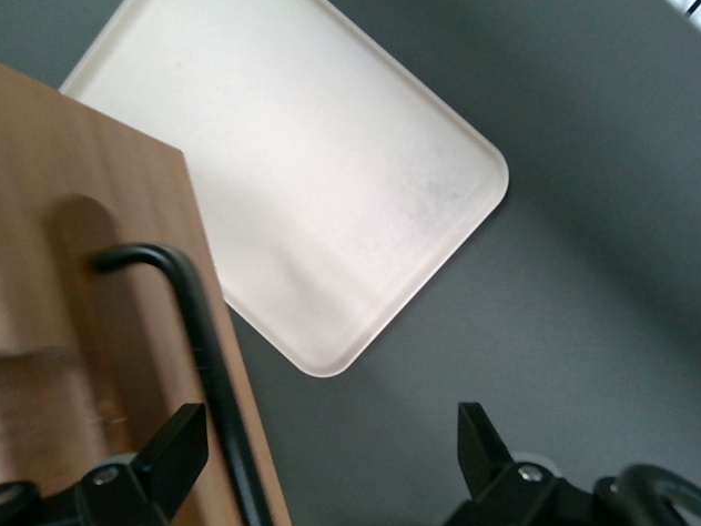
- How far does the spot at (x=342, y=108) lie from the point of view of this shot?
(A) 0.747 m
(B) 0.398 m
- (B) 0.398 m
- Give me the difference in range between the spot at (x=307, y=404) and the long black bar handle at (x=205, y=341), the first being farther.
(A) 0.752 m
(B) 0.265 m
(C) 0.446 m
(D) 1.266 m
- (B) 0.265 m
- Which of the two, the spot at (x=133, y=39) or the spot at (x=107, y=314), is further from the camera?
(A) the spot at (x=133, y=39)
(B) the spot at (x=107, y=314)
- (A) the spot at (x=133, y=39)
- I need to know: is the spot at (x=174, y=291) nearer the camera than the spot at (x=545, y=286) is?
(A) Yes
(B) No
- (A) Yes
